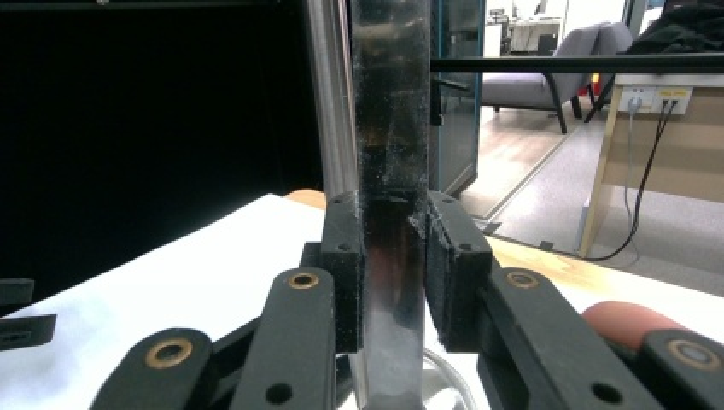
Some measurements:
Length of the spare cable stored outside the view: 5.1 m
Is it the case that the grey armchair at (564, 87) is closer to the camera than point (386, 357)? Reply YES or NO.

NO

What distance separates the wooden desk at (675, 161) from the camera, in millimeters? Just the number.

1179

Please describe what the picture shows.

The picture shows a black gripper above a white surface in an indoor room, with a shiny upright object between its jaws and grey seating in the background.

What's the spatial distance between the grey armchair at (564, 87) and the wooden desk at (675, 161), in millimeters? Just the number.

2232

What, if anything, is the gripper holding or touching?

The gripper is holding a dark, shiny, upright strip-like object between its jaws.

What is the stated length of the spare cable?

5.1 m

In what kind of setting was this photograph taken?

An indoor office or laboratory

